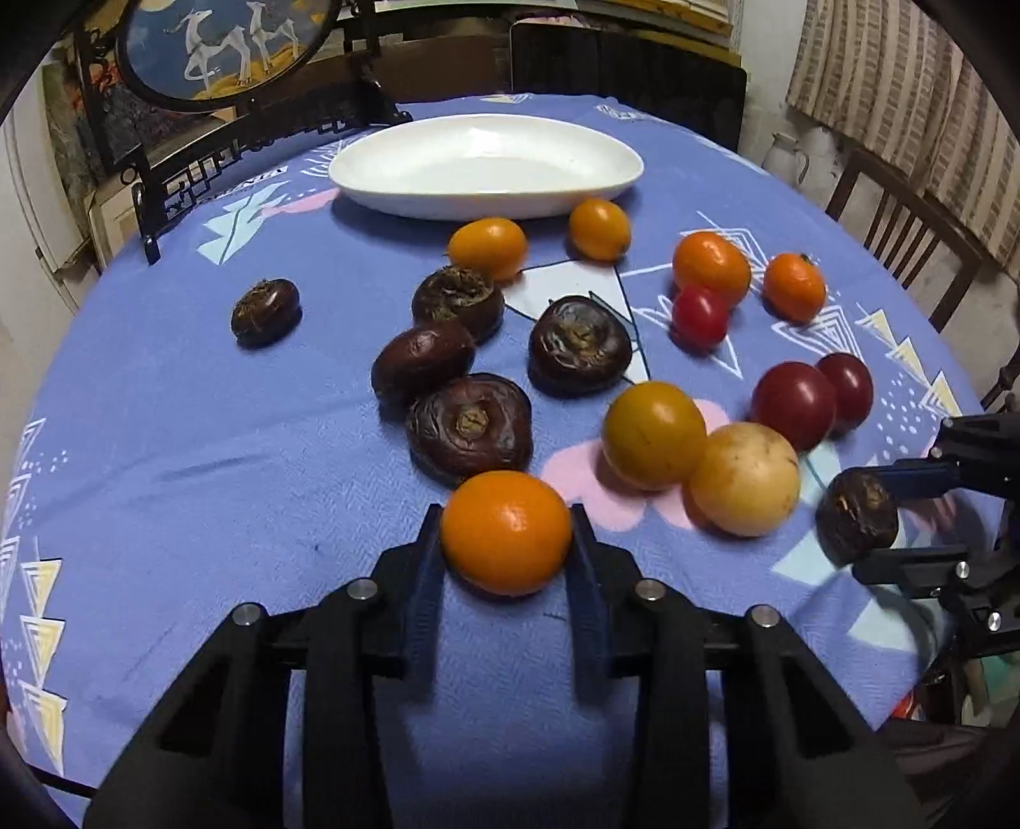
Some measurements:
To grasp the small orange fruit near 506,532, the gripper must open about 4cm.
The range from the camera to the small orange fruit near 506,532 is 10cm.
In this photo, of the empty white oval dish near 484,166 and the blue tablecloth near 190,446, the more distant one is the empty white oval dish.
